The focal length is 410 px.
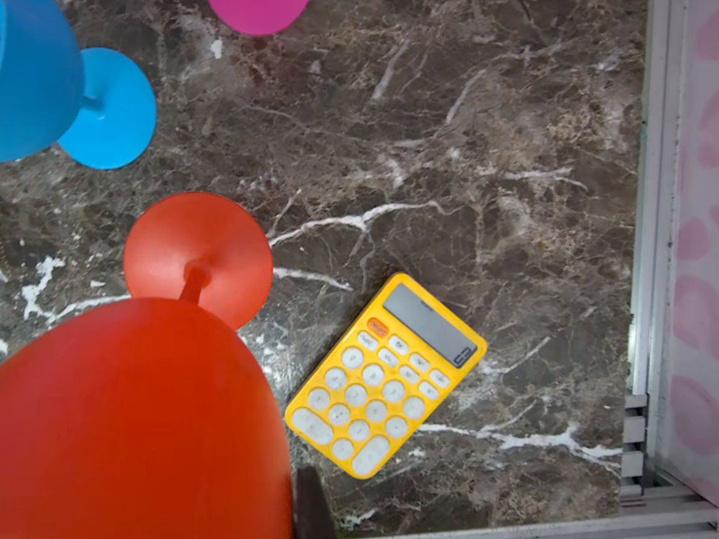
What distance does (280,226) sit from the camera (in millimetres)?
291

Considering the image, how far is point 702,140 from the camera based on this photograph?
0.38 metres

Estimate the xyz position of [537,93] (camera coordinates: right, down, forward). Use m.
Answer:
(0.119, -0.115, 0.308)

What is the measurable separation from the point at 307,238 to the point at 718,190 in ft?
1.05

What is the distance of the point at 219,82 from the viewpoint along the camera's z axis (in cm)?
26.6

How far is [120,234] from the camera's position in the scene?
270 millimetres

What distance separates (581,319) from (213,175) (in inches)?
11.50

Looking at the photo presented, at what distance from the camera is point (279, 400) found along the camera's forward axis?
313 millimetres

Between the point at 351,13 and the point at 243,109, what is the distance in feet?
0.31

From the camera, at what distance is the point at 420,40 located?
0.29 m

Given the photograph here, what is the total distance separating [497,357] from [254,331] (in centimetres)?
18.6

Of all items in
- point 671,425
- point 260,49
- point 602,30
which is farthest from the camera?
point 671,425

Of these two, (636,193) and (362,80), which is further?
(636,193)

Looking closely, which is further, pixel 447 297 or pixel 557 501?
pixel 557 501

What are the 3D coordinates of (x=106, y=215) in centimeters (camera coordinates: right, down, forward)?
(-18.2, -3.6, 26.6)

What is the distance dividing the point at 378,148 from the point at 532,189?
11.4 cm

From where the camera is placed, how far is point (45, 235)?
260mm

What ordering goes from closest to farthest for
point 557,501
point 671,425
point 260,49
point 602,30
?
point 260,49 → point 602,30 → point 557,501 → point 671,425

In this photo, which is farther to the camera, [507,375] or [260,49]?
[507,375]

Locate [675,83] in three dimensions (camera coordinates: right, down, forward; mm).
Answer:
(246, -140, 374)

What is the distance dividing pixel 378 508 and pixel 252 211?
0.24 metres

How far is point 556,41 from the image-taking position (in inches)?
11.96

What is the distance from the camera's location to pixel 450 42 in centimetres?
29.1
